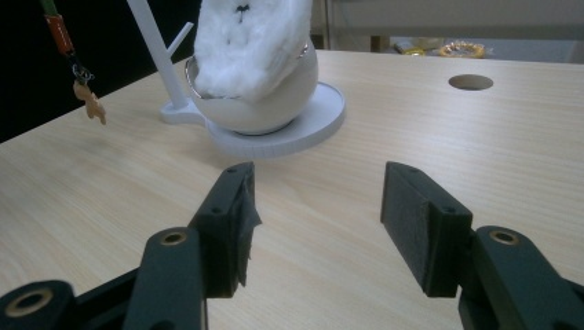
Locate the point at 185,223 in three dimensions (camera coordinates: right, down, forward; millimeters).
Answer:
(-88, 49, 248)

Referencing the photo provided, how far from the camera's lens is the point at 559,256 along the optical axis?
0.580 ft

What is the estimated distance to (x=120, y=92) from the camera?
0.531m

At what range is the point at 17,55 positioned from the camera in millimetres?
707

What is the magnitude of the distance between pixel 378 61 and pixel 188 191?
1.153 ft

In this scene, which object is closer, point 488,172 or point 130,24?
point 488,172

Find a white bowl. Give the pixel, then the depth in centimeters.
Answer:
(266, 103), 26.9 centimeters

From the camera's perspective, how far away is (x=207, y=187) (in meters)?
0.283

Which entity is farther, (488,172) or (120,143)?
(120,143)

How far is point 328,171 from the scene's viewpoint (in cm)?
27.3

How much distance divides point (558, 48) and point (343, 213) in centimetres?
212.2

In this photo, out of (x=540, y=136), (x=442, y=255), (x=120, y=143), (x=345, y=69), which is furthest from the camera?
(x=345, y=69)

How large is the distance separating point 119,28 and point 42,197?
0.755 m

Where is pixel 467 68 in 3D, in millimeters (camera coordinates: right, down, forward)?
(237, -131, 401)

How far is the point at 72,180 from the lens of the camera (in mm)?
327

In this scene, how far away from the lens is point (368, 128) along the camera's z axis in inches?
12.55

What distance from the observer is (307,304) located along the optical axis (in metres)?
0.179

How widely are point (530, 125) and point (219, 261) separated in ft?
1.058
